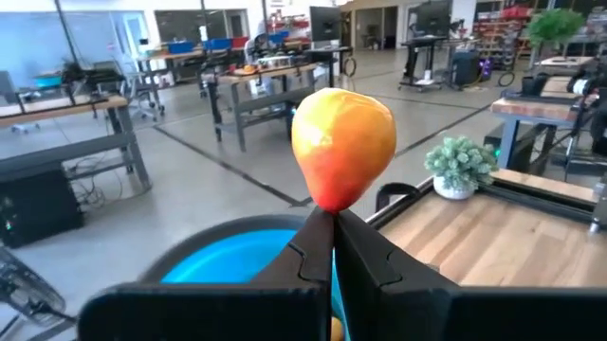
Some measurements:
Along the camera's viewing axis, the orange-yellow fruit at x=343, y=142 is 0.09 meters out.
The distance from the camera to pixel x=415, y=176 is 2.77 meters.
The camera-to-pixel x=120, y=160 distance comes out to 3.08 meters.
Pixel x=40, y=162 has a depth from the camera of 2.20 meters.
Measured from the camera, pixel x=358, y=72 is 5.87 meters away.
